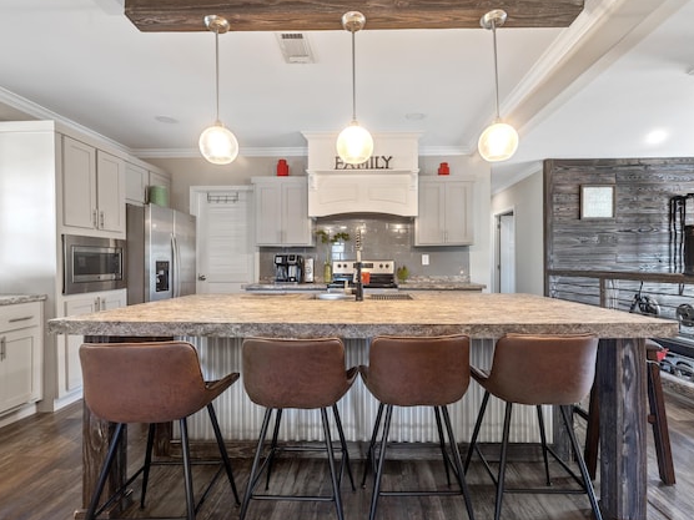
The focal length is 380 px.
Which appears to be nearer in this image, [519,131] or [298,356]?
[298,356]

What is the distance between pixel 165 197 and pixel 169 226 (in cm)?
47

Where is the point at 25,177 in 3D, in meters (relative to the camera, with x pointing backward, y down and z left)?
(-3.10, -0.64, 2.51)

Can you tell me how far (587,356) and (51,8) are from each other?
129 inches

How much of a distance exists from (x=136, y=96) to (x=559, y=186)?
17.0 ft

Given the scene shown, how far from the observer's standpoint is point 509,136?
83.3 inches

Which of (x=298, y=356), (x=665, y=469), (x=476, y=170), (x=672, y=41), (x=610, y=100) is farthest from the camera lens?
(x=476, y=170)

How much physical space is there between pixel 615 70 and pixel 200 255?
15.2ft

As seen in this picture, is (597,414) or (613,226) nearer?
(597,414)

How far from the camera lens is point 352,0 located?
1.98 meters

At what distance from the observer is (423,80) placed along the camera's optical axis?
3.08 meters

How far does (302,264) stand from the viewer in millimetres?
4755

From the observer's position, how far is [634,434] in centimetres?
155

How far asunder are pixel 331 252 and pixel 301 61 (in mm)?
2422

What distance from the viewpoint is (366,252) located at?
15.6 ft

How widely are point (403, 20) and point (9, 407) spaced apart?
3606 mm

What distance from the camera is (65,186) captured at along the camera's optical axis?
3176mm

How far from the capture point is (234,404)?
2187 mm

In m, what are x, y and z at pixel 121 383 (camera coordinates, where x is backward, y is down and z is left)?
(-1.44, 0.45, 0.82)

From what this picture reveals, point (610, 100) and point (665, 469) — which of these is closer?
point (665, 469)

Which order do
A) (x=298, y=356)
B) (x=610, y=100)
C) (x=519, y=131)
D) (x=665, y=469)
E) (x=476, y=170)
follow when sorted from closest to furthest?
(x=298, y=356), (x=665, y=469), (x=610, y=100), (x=519, y=131), (x=476, y=170)

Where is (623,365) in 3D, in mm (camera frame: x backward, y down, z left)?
(-1569, 443, -1156)

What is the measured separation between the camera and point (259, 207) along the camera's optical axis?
4.58 meters
